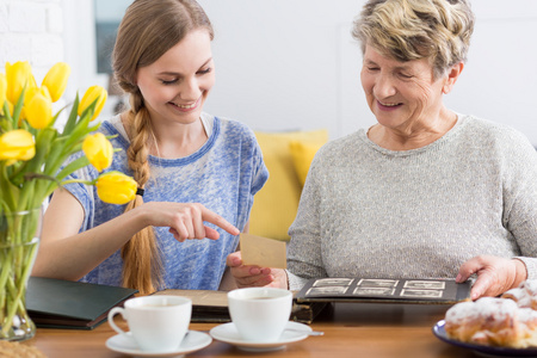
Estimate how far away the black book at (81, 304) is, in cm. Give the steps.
Edge pixels: (28, 281), (137, 293)
Actual size ≈ 19.6 cm
Size in the image = √((137 − 28)² + (293 − 281)²) = 110 px
Focal length ≈ 680 px
Distance = focal length × actual size ÷ size in the image = 680 × 19.6 ÷ 110 = 121.2 cm
